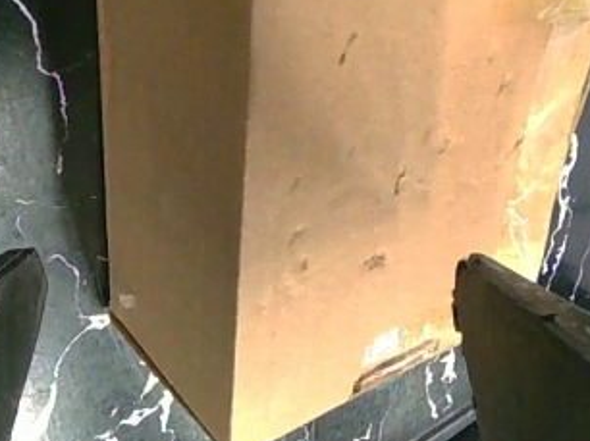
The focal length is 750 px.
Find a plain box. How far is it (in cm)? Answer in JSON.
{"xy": [351, 51], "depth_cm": 13.0}
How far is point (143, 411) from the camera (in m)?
0.230
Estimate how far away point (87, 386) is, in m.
0.212
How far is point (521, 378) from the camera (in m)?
0.111
